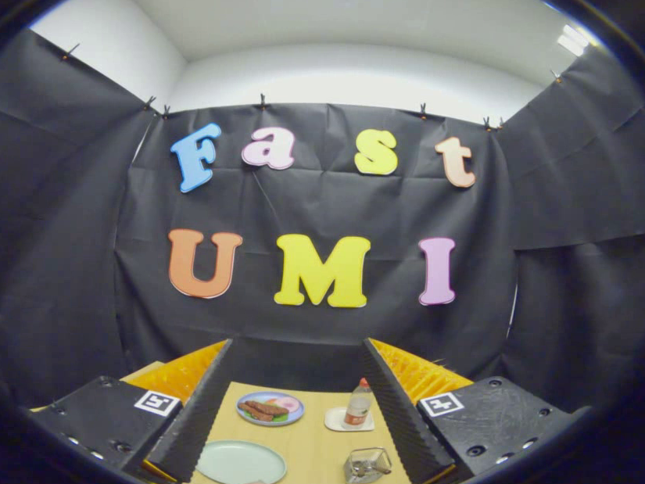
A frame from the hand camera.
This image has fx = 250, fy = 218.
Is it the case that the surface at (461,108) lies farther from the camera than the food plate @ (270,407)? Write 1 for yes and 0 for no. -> 1
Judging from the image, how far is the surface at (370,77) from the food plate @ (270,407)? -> roughly 2107 millimeters
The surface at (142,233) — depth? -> roughly 882 millimeters
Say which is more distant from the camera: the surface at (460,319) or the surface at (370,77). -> the surface at (370,77)
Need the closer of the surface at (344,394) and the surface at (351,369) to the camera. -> the surface at (344,394)
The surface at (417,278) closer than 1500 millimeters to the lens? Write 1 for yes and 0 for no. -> 1
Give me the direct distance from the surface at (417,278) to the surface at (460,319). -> roughly 285 millimeters
